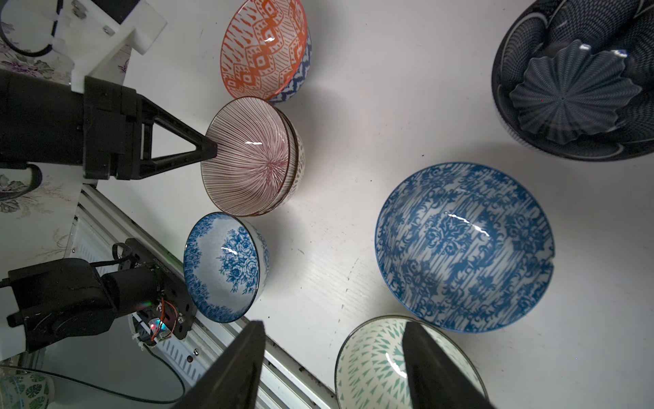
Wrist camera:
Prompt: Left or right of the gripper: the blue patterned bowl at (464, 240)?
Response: right

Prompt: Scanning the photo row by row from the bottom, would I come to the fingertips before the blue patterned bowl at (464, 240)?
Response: yes

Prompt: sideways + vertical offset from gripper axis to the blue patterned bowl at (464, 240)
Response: right: 12.2 centimetres and down: 3.3 centimetres

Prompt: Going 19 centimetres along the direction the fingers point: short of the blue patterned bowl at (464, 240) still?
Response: no

